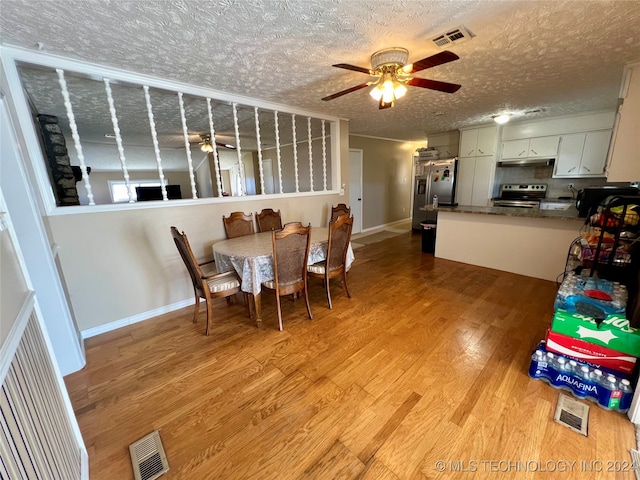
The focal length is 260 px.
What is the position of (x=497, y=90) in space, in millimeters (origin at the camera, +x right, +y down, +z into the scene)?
(2127, -1792, 3102)

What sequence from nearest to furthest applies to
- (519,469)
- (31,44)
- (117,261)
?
(519,469), (31,44), (117,261)

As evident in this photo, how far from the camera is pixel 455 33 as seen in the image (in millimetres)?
1871

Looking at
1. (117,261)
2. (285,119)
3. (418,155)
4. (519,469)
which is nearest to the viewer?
(519,469)

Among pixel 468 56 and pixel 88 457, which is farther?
pixel 468 56

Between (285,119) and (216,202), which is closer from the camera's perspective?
(216,202)

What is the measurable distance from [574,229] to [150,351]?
4.63 metres

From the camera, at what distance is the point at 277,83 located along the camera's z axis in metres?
2.77

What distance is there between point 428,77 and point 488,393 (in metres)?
2.92

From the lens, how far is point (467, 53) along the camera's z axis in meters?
2.20

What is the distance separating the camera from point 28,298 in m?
1.02

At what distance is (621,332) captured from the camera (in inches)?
59.5

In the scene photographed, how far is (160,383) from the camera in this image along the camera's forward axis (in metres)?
1.81

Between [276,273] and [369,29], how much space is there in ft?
6.50

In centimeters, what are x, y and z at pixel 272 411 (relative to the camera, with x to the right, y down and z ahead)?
(-29, 104, 156)

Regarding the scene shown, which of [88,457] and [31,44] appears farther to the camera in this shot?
[31,44]

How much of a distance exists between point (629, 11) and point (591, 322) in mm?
1988

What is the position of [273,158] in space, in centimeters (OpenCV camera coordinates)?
(-121, -212, 674)

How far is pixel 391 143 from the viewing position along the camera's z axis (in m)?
6.88

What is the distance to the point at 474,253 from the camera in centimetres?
391

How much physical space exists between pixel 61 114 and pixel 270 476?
5.49 m

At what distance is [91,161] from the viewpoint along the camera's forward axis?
6.23 meters

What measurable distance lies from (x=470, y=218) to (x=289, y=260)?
3019 mm
